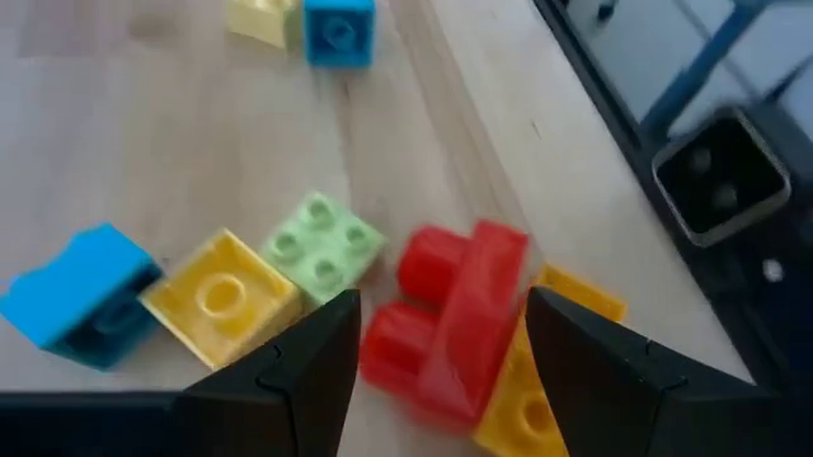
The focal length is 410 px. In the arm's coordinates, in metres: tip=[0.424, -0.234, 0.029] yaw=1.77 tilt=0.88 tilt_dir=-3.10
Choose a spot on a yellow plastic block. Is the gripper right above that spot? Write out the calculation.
Yellow plastic block: at (224, 304)
Spot straight below the gripper: (436, 319)
Error right in the picture ≈ -0.063 m
Error up in the picture ≈ 0.005 m
Picture right, in the arm's axes = (cos(yaw), sin(yaw)) = (cos(1.77), sin(1.77)) = (-0.198, 0.980)
Picture up, in the arm's axes = (-sin(yaw), cos(yaw)) = (-0.980, -0.198)
Move = error right × picture right + error up × picture up = -0.063 × (-0.198, 0.980) + 0.005 × (-0.980, -0.198) = (0.008, -0.063) m
New position = tip + move = (0.424, -0.234) + (0.008, -0.063) = (0.432, -0.297) m
Length of the move = √(0.008² + (-0.063)²) = 0.064 m
Lined up (within 0.02 m)? 0.064 ≥ 0.02, so no
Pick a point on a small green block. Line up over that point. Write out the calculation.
Small green block: at (323, 248)
Spot straight below the gripper: (436, 319)
Error right in the picture ≈ -0.036 m
Error up in the picture ≈ 0.026 m
Picture right, in the arm's axes = (cos(yaw), sin(yaw)) = (cos(1.77), sin(1.77)) = (-0.198, 0.980)
Picture up, in the arm's axes = (-sin(yaw), cos(yaw)) = (-0.980, -0.198)
Move = error right × picture right + error up × picture up = -0.036 × (-0.198, 0.980) + 0.026 × (-0.980, -0.198) = (-0.018, -0.040) m
New position = tip + move = (0.424, -0.234) + (-0.018, -0.040) = (0.406, -0.274) m
Length of the move = √((-0.018)² + (-0.040)²) = 0.044 m
Already lined up (within 0.02 m)? 0.044 ≥ 0.02, so no
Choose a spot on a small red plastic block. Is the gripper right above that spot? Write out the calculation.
Small red plastic block: at (436, 246)
Spot straight below the gripper: (436, 319)
Error right in the picture ≈ 0.001 m
Error up in the picture ≈ 0.026 m
Picture right, in the arm's axes = (cos(yaw), sin(yaw)) = (cos(1.77), sin(1.77)) = (-0.198, 0.980)
Picture up, in the arm's axes = (-sin(yaw), cos(yaw)) = (-0.980, -0.198)
Move = error right × picture right + error up × picture up = 0.001 × (-0.198, 0.980) + 0.026 × (-0.980, -0.198) = (-0.026, -0.004) m
New position = tip + move = (0.424, -0.234) + (-0.026, -0.004) = (0.398, -0.238) m
Length of the move = √((-0.026)² + (-0.004)²) = 0.026 m
Lined up (within 0.02 m)? 0.026 ≥ 0.02, so no
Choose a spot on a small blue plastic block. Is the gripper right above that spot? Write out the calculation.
Small blue plastic block: at (69, 304)
Spot straight below the gripper: (436, 319)
Error right in the picture ≈ -0.097 m
Error up in the picture ≈ -0.002 m
Picture right, in the arm's axes = (cos(yaw), sin(yaw)) = (cos(1.77), sin(1.77)) = (-0.198, 0.980)
Picture up, in the arm's axes = (-sin(yaw), cos(yaw)) = (-0.980, -0.198)
Move = error right × picture right + error up × picture up = -0.097 × (-0.198, 0.980) + (-0.002) × (-0.980, -0.198) = (0.021, -0.095) m
New position = tip + move = (0.424, -0.234) + (0.021, -0.095) = (0.445, -0.329) m
Length of the move = √(0.021² + (-0.095)²) = 0.097 m
Lined up (within 0.02 m)? 0.097 ≥ 0.02, so no
